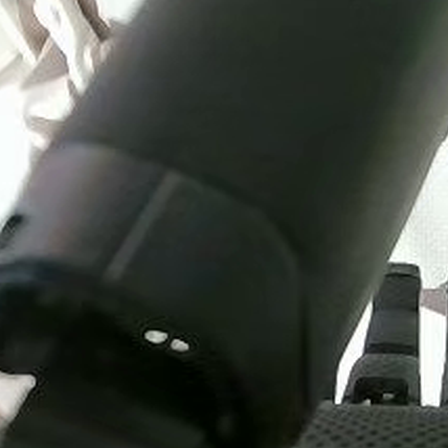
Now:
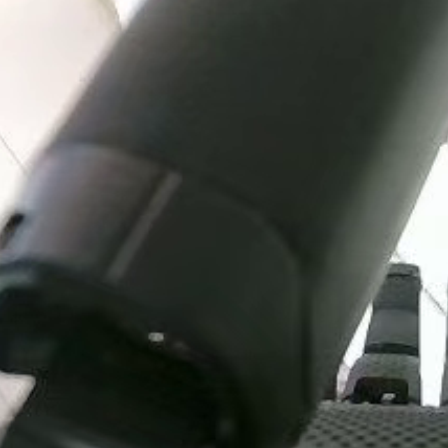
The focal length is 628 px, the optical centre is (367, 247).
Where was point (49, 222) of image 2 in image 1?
on the gripper
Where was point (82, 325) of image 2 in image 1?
on the gripper
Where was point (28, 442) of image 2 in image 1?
on the gripper
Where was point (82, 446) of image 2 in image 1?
on the gripper
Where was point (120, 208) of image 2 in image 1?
on the gripper
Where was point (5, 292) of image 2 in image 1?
on the gripper
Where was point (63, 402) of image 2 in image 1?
on the gripper
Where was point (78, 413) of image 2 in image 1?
on the gripper
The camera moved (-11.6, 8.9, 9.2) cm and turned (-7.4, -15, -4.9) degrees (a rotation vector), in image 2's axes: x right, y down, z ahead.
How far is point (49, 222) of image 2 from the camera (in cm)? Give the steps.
In image 1: it moves with the camera, so can't triangulate
Estimated depth ~ 5.0 cm
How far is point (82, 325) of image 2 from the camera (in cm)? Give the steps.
In image 1: it moves with the camera, so can't triangulate
Estimated depth ~ 5.1 cm
